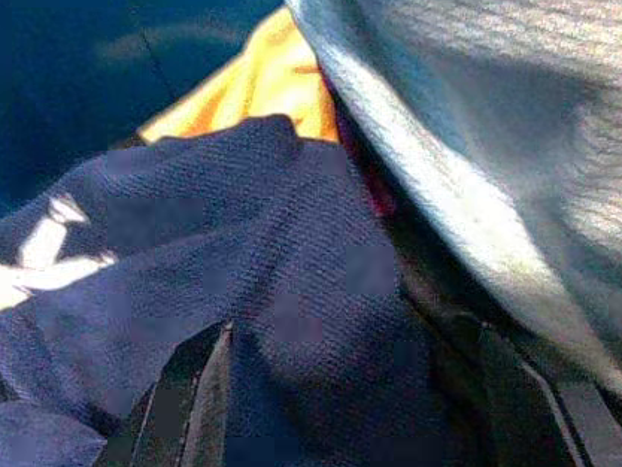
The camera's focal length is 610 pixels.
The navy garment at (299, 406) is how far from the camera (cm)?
12.5 centimetres
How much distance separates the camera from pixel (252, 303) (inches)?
5.2 inches
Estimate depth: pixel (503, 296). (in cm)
12.0 centimetres
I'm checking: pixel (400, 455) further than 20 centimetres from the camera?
no
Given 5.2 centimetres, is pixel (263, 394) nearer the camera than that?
no
